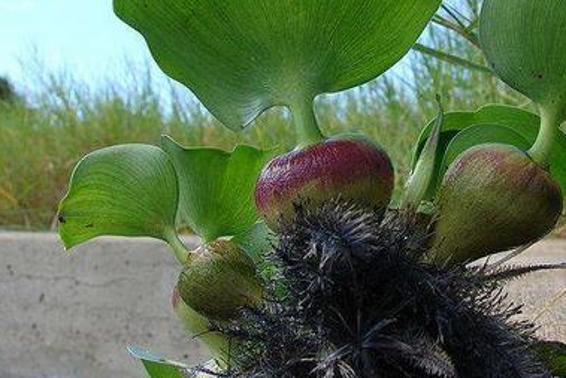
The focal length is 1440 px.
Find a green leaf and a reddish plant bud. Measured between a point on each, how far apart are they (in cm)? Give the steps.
Green leaf: pixel (284, 5), depth: about 39.6 cm
Reddish plant bud: pixel (324, 178), depth: about 39.0 cm
Difference in the image plane: about 4.9 cm
Depth difference = 39.6 - 39.0 = 0.6 cm
Distance = sqrt(difference in the image plane^2 + depth difference^2) = sqrt(4.9^2 + 0.6^2) = 4.9 cm
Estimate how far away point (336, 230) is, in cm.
38.1
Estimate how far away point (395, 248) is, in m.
0.384
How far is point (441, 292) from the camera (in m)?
0.384
